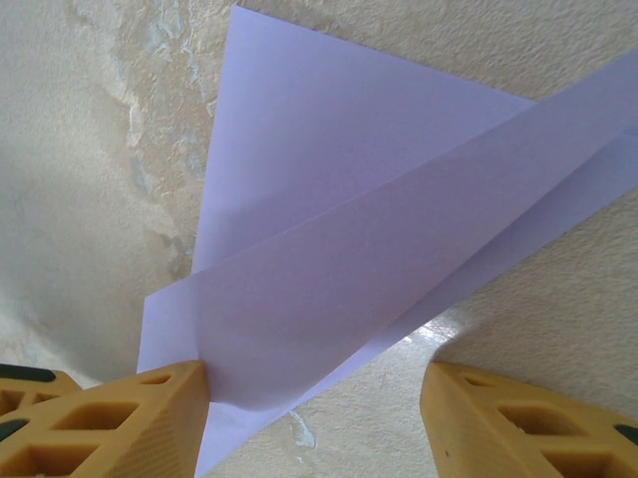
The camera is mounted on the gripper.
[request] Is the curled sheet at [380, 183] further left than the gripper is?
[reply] No.
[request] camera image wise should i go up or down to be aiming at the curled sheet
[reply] up
